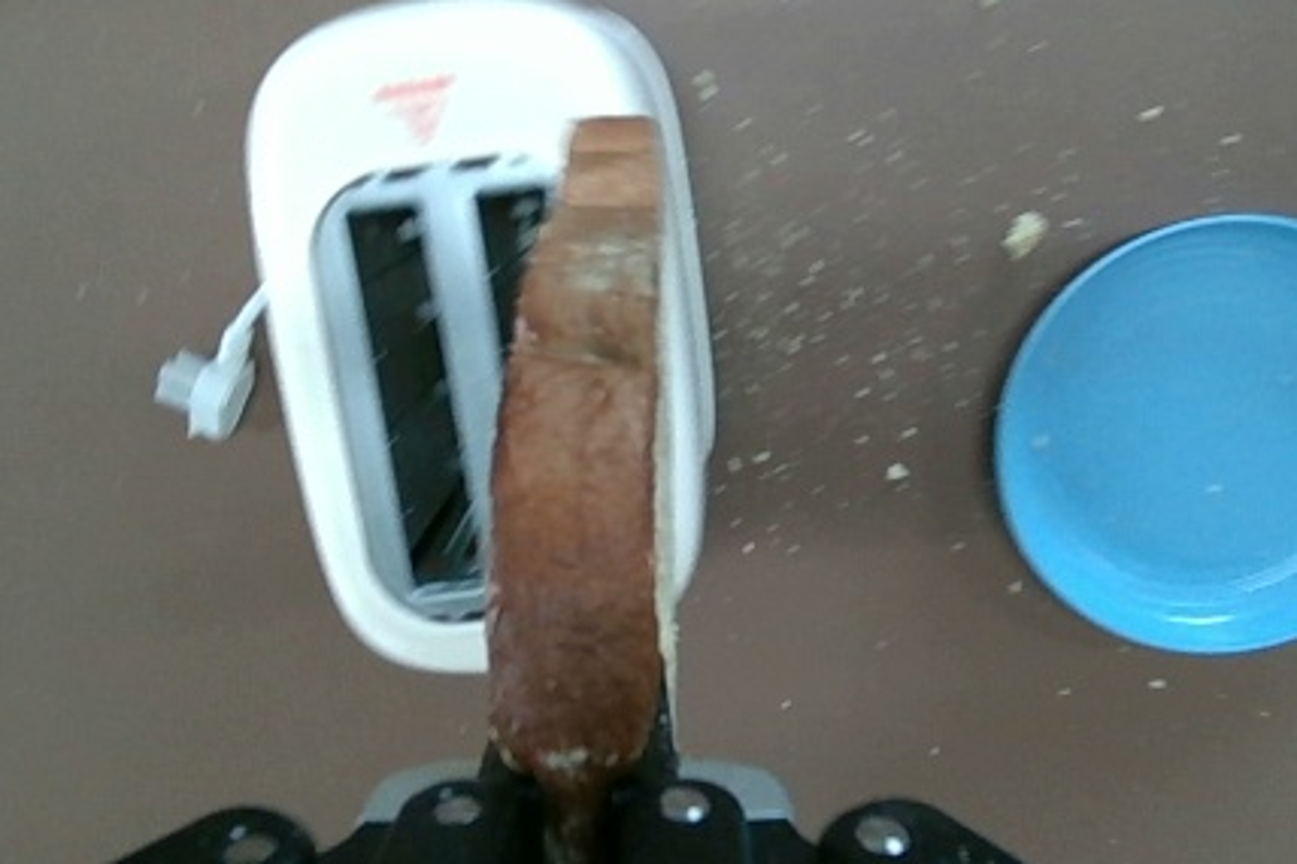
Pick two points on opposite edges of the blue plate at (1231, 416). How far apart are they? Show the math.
Real size ≈ 19.5 cm
Opposite edges: (1230, 216), (1230, 650)
Size in the image = 650 − 216 = 434 px
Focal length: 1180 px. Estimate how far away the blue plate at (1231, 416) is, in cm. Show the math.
Distance = focal length × real size / size in the image = 1180 × 19.5 / 434 = 53.0 cm
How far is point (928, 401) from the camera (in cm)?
53.3
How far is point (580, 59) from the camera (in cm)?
36.0
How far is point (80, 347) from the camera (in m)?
0.542
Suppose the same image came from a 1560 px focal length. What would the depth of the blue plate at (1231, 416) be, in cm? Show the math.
Distance = focal length × real size / size in the image = 1560 × 19.5 / 434 = 70.1 cm
